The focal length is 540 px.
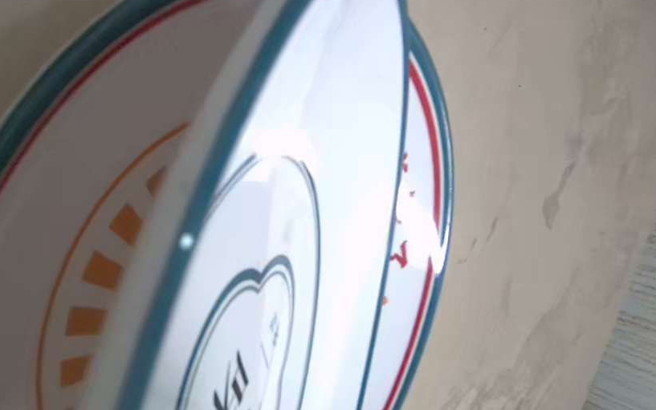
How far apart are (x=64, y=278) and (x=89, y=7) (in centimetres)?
5.7

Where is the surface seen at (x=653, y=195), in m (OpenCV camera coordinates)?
(0.291, -0.003, 0.621)

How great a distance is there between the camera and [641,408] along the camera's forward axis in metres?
0.704

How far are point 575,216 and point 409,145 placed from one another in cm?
28.5

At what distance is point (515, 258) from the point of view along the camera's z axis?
376mm

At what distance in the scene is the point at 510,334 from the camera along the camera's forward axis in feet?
1.349

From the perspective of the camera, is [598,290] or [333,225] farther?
[598,290]

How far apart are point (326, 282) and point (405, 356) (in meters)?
0.093

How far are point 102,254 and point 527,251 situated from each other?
1.042 feet

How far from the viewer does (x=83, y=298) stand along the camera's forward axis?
0.120 meters

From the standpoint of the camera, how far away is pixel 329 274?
0.527 feet

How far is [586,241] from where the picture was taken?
487 mm

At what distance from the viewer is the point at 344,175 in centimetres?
15.2

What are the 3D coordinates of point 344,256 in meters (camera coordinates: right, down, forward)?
(0.003, 0.015, 0.168)

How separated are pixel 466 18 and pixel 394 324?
11.9 centimetres

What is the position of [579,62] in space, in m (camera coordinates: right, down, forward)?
(0.132, -0.072, 0.364)

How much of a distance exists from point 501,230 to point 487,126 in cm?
7.4

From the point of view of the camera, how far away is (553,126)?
0.362 metres

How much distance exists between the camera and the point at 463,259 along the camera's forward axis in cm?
31.4
